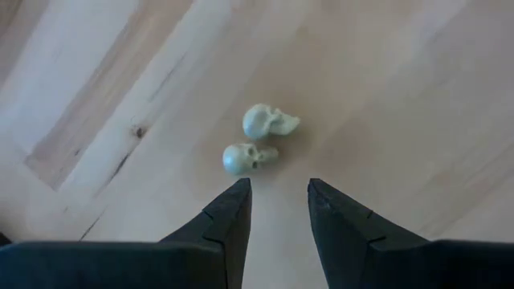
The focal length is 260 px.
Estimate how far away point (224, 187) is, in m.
0.132
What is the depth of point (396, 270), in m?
0.051
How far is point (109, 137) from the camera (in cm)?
13.5
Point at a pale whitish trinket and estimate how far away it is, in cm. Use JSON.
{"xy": [267, 121], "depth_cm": 11.9}
